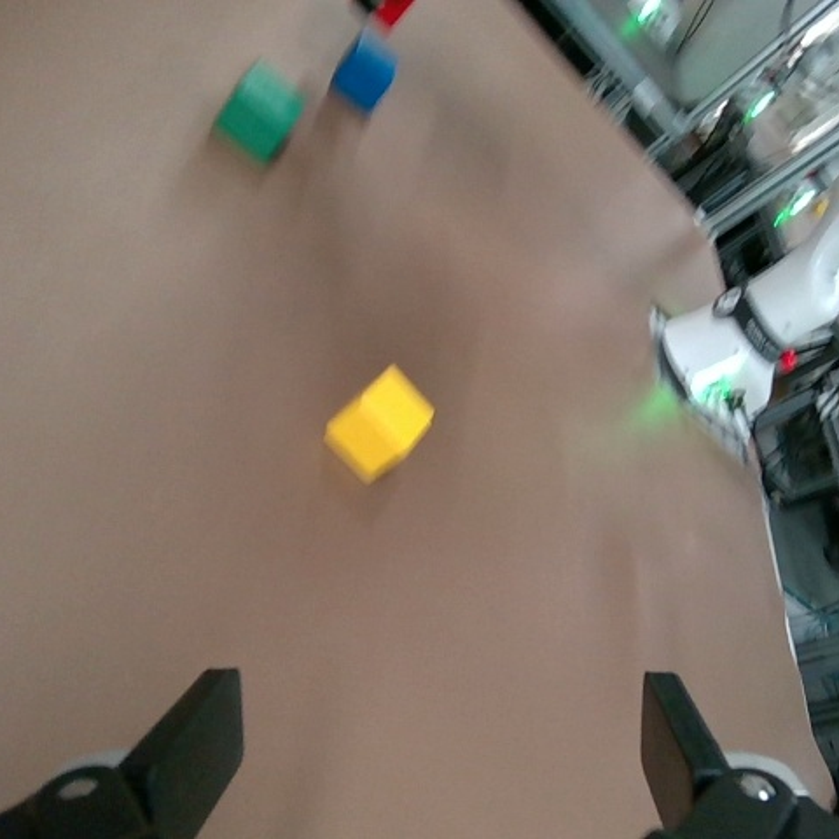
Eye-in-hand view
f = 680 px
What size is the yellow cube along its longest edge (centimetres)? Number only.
7.7
